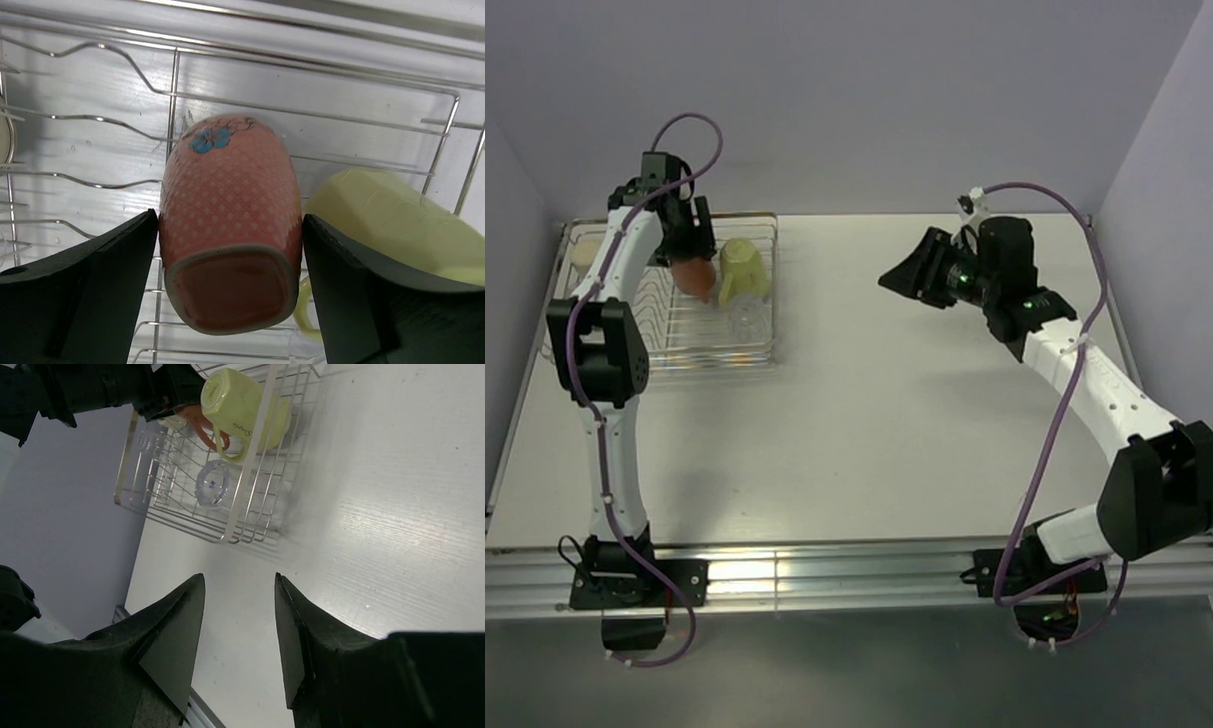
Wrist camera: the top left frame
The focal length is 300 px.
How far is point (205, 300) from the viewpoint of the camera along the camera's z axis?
117 millimetres

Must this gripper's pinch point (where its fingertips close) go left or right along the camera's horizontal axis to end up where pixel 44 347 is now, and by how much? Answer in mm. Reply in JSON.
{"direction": "left", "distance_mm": 41}

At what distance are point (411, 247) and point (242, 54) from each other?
0.16m

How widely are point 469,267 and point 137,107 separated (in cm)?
21.5

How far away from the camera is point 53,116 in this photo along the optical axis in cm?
21.7

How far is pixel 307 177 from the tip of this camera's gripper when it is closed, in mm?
111

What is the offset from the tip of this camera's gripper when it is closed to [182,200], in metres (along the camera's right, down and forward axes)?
(-0.018, -0.011, -0.026)

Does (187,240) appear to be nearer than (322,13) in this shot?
Yes

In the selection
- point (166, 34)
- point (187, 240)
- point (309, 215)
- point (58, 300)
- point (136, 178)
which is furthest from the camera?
point (136, 178)

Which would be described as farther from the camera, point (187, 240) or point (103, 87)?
point (103, 87)

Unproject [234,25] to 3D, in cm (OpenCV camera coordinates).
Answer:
(-0.5, -11.0, 20.5)

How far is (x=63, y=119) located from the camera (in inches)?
8.59

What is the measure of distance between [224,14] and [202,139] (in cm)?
11.4

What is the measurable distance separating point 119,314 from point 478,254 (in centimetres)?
14.1

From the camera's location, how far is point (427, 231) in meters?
0.13

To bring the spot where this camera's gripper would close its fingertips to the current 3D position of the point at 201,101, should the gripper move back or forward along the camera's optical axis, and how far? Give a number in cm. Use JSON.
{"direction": "forward", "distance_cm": 7.0}

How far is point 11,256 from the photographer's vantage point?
0.814 ft

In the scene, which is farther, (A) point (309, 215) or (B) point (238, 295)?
(A) point (309, 215)

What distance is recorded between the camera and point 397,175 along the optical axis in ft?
0.80

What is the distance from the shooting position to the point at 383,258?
8.9cm

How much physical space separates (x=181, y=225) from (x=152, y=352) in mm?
233

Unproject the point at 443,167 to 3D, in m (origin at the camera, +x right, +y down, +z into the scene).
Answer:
(0.167, -0.014, 0.243)

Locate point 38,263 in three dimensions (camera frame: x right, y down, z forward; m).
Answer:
(-0.057, 0.023, 0.083)

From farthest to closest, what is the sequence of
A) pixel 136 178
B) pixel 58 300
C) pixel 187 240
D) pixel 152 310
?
pixel 152 310 → pixel 136 178 → pixel 187 240 → pixel 58 300

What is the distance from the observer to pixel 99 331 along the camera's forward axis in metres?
0.09

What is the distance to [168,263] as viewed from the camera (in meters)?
0.11

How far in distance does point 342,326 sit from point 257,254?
0.117 ft
